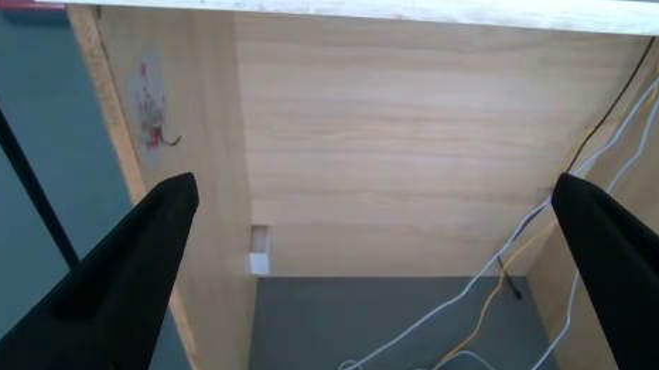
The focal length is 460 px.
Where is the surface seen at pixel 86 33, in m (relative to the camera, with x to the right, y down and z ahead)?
(-0.125, -0.079, 0.256)

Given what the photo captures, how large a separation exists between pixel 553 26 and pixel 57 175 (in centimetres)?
155.4

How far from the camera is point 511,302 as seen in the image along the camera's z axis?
1.178 meters

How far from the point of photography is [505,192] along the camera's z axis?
3.385 feet

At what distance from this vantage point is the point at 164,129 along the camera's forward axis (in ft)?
1.222

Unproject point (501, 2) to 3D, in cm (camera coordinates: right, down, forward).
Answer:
(8.2, -8.6, 22.7)

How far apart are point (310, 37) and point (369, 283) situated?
0.661 m

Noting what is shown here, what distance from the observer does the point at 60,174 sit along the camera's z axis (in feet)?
4.860

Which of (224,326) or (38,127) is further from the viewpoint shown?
(38,127)

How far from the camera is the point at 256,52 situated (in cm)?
76.2

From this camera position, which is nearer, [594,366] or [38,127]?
[594,366]

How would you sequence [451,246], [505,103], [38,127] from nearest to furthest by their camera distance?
1. [505,103]
2. [451,246]
3. [38,127]

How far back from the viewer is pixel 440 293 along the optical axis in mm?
1185

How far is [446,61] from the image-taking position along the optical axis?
0.800 m

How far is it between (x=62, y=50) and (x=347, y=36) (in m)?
1.554

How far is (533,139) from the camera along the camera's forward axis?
3.057ft

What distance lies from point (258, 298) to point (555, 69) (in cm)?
80.2

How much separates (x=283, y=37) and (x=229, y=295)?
406mm

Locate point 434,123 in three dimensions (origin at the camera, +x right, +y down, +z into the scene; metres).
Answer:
(0.198, -0.112, 0.888)

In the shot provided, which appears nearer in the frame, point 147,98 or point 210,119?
point 147,98

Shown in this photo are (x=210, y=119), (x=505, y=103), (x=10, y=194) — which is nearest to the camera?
(x=210, y=119)

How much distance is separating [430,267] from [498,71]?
1.832 feet

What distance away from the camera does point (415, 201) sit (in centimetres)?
102.7
